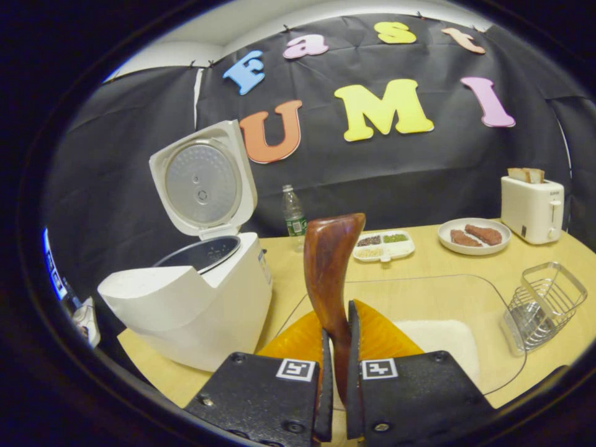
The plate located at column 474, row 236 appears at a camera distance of 38.1 cm.
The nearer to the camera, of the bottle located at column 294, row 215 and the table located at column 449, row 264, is the table.
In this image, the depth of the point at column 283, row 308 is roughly 35.6 cm.
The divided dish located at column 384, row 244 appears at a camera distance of 49.6 cm.
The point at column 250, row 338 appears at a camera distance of 22.2 cm.
